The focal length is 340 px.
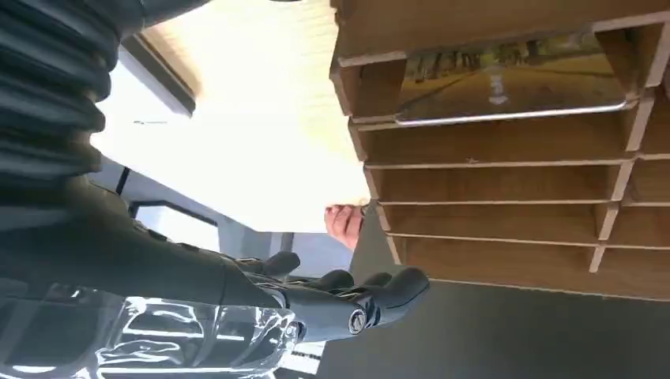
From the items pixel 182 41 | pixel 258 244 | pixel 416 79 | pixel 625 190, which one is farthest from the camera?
pixel 258 244

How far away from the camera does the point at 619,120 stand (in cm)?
12.8

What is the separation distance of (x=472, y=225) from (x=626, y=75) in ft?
0.297

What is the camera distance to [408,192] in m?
0.174

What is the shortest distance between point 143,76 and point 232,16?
87 millimetres

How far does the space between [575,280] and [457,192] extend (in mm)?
80

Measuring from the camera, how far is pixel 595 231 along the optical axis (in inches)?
6.20

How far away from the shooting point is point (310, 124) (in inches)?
12.96

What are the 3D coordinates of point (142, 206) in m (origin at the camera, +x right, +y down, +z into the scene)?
(-1.948, 0.146, 3.441)

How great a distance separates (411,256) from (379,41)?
131 mm

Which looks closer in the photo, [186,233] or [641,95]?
[641,95]

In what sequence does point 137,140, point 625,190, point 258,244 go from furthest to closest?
point 258,244
point 137,140
point 625,190

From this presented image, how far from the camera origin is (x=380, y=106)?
14.4 cm

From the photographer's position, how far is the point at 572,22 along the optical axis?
100mm

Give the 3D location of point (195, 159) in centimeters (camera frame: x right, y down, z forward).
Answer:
(-18.3, -4.2, 44.7)

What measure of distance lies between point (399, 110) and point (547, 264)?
14.1cm

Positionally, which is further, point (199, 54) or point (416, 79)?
point (199, 54)

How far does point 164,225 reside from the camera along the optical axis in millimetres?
3325

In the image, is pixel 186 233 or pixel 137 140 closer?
pixel 137 140

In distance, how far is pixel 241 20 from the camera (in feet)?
0.722

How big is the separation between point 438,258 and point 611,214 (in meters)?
0.087

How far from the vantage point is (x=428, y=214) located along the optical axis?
0.624 feet

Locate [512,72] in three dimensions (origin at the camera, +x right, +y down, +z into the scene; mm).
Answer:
(51, -34, 97)
